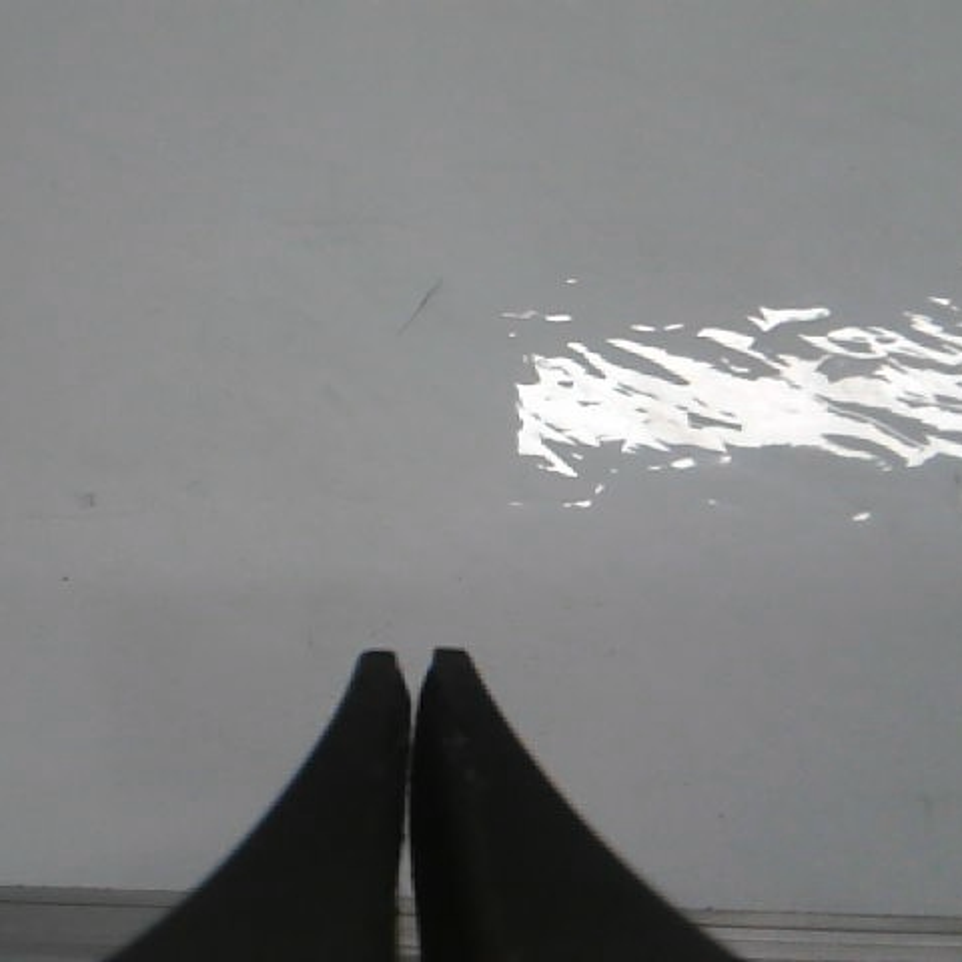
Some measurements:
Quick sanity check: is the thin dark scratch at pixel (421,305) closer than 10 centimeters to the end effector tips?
No.
